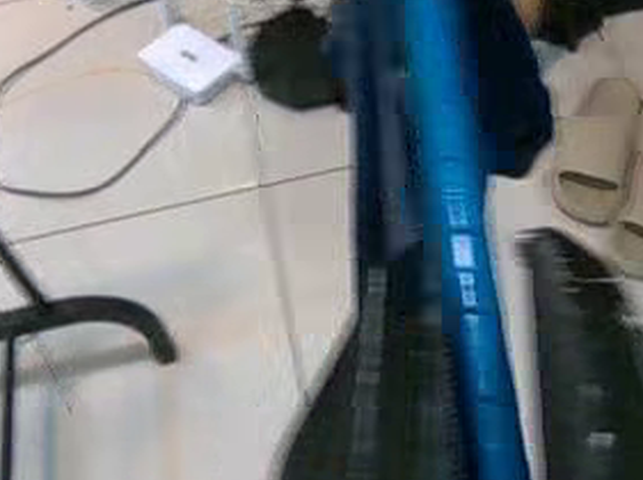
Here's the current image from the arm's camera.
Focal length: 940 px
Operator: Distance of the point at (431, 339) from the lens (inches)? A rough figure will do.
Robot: 3 inches
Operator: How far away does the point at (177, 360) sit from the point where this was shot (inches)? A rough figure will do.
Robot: 44 inches
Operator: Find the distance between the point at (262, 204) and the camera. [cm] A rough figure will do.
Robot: 124 centimeters
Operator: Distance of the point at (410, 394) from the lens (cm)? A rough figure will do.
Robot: 8 centimeters
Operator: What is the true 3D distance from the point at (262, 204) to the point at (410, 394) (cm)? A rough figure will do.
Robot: 117 centimeters
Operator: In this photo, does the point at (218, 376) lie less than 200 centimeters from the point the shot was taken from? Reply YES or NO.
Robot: YES
